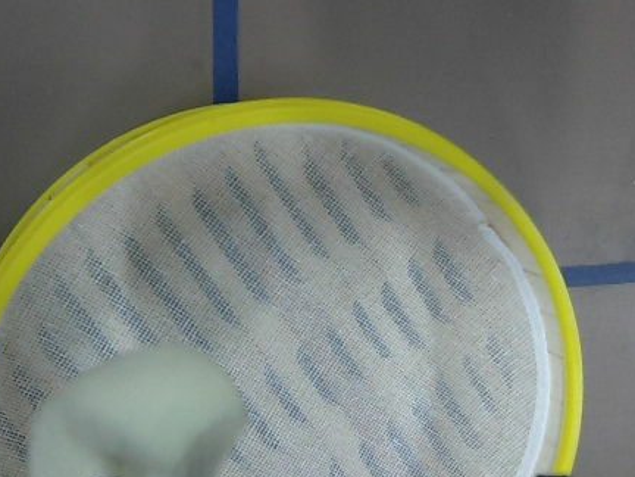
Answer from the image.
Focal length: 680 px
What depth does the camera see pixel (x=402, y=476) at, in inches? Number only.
10.9
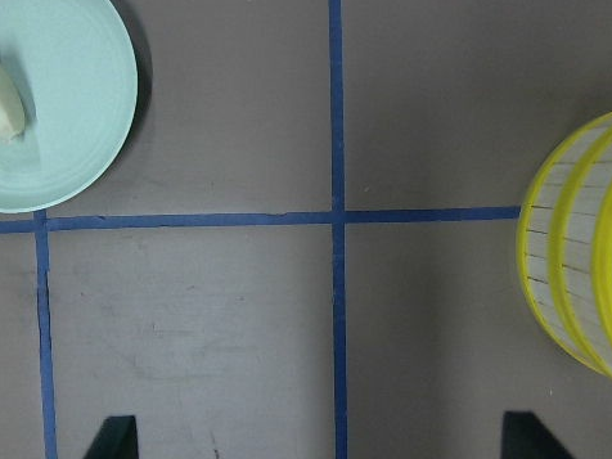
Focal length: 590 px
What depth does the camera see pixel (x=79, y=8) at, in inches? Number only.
17.8
